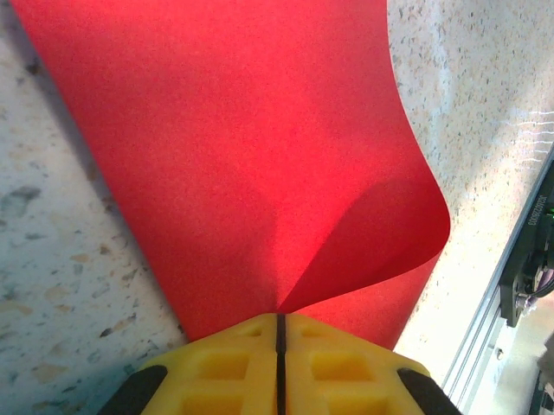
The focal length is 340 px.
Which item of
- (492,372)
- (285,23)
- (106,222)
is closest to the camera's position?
(106,222)

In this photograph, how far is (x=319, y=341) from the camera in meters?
0.072

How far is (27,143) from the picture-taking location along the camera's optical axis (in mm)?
52

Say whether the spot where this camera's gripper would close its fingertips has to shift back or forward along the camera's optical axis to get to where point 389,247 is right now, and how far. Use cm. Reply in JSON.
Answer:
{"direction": "forward", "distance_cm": 3.1}

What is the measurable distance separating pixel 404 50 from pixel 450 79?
0.046 meters

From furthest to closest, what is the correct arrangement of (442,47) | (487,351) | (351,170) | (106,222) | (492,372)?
(492,372)
(487,351)
(442,47)
(351,170)
(106,222)

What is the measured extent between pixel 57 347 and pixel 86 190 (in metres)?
0.028

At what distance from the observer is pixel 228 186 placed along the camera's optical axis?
3.00 inches

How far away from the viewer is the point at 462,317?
0.226 meters

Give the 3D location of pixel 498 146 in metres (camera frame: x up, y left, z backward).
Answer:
(0.041, -0.149, -0.224)

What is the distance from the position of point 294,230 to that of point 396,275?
0.177 feet

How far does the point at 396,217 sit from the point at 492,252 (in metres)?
0.177

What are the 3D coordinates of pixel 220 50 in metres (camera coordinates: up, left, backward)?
(0.033, 0.012, -0.071)

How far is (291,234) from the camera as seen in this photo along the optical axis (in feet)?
0.302

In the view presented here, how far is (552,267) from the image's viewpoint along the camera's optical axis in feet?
1.051

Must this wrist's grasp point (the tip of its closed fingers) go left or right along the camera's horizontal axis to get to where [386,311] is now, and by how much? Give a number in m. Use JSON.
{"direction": "right", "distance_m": 0.039}

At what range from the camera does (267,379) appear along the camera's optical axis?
0.194 feet

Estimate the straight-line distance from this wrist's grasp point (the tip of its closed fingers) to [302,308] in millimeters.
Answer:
9

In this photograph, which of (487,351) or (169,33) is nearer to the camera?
(169,33)

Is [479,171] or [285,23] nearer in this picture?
[285,23]

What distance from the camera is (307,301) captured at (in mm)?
99

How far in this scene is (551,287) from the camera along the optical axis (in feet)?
1.085

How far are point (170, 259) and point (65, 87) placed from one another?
0.036 m

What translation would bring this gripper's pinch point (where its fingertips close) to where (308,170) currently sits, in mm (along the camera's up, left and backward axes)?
(44, -8, -1)

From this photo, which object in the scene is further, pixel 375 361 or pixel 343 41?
pixel 343 41

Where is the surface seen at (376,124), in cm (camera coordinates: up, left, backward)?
(2.8, -3.4, -11.5)
